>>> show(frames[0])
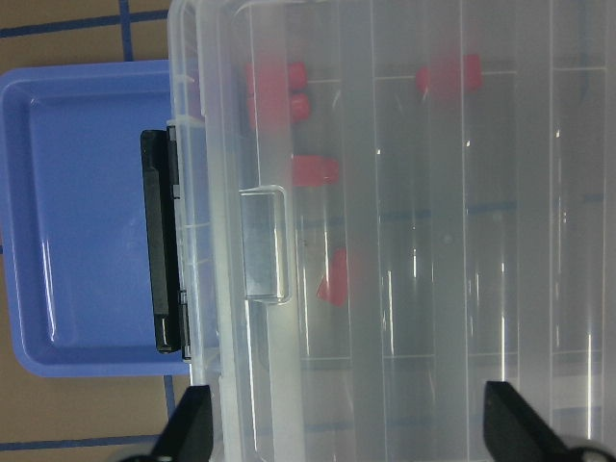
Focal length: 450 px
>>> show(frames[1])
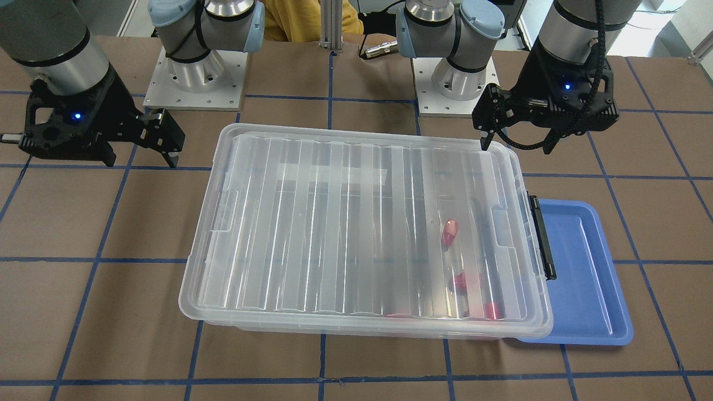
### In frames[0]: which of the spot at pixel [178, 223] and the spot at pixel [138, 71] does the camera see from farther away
the spot at pixel [138, 71]

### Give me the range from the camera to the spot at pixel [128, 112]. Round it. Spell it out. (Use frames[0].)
forty-nine centimetres

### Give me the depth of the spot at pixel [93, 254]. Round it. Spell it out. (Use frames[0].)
fifty centimetres

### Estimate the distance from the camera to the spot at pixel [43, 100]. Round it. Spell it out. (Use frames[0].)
forty-nine centimetres

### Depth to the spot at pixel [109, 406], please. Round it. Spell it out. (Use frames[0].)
fifty-two centimetres

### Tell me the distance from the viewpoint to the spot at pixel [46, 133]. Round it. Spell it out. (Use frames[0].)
forty-nine centimetres

